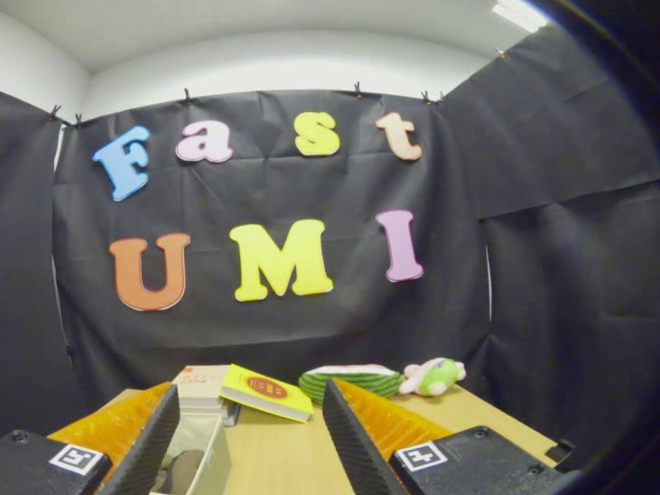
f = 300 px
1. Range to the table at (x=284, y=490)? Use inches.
14 in
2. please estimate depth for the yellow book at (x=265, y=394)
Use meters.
0.69 m
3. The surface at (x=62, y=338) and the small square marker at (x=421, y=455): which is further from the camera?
the surface at (x=62, y=338)
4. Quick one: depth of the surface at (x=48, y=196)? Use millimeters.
845 mm
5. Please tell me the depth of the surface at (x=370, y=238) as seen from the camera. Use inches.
46 in
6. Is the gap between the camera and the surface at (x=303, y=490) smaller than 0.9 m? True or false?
true
